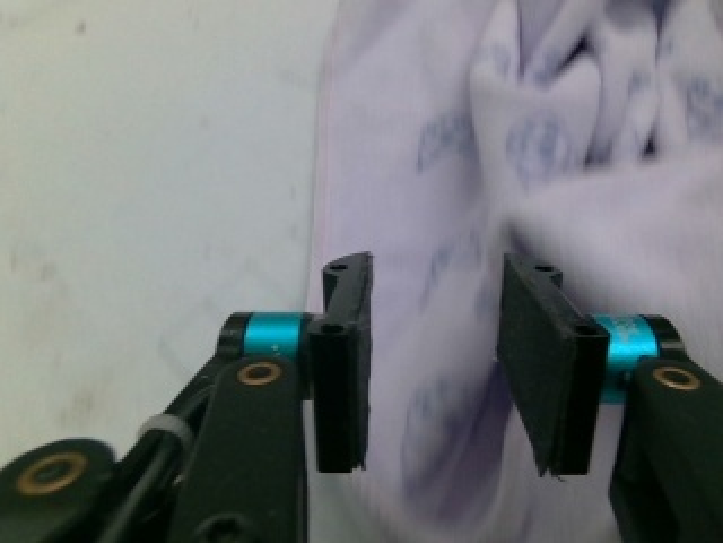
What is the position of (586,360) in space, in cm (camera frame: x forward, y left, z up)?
(7.2, -3.4, -1.3)

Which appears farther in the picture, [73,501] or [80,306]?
[80,306]

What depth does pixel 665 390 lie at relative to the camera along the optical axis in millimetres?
68

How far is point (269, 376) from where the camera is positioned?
0.074 meters

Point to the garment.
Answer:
(590, 170)

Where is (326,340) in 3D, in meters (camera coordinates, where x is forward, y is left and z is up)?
(0.078, 0.005, -0.011)

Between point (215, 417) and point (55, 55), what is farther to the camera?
point (55, 55)

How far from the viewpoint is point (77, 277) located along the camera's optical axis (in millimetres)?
217

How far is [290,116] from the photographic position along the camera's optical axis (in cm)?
25.1

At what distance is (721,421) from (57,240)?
0.814 ft

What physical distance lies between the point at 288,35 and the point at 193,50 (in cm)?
5.3

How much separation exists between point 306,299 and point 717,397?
0.158 m

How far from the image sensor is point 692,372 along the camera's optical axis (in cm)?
7.2

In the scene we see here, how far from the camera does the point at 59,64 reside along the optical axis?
0.278 metres

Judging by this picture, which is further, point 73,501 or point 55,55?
point 55,55

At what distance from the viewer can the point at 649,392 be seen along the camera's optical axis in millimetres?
68

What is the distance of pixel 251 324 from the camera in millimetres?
86
